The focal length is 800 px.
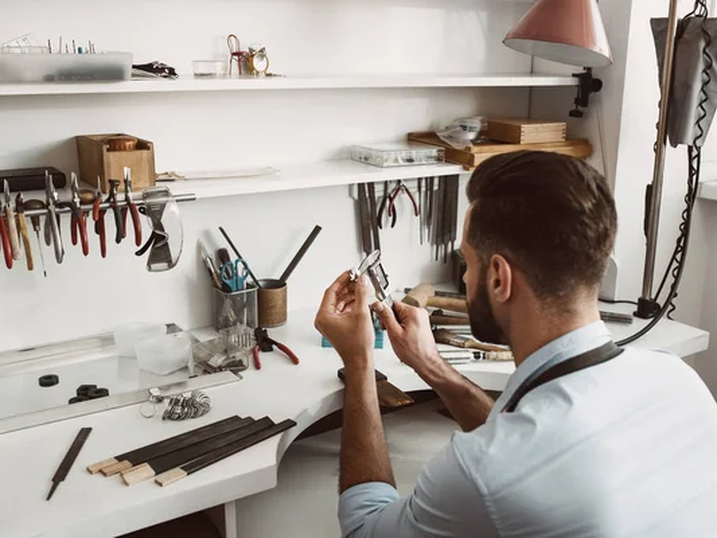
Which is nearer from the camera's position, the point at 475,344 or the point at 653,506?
the point at 653,506

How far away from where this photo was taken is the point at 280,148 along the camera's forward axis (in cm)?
235

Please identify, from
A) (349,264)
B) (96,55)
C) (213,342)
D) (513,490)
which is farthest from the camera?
(349,264)

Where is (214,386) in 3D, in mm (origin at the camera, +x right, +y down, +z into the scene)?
(-345, 282, 1926)

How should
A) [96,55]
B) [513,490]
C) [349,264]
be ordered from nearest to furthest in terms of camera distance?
[513,490] < [96,55] < [349,264]

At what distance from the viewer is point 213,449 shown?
1.60 metres

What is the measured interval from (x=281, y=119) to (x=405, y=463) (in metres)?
1.04

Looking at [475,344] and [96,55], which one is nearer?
[96,55]

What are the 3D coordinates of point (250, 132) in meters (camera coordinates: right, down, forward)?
(-0.31, -0.39, 2.29)

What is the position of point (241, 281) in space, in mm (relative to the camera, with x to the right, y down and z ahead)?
(-327, 36, 2241)

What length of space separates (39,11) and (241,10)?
0.52 m

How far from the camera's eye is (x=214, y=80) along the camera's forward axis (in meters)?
1.97

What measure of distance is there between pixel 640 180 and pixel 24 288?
6.18 feet

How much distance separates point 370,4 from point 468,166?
0.56m

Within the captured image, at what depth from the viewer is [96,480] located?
1.51 metres

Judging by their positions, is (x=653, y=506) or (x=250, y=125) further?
(x=250, y=125)

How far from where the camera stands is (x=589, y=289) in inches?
48.2

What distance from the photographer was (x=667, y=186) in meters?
2.69

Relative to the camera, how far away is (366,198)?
2504mm

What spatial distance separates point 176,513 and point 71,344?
787 millimetres

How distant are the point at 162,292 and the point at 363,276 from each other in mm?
691

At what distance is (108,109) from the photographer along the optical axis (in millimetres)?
2066

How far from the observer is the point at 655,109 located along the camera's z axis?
2.54 m
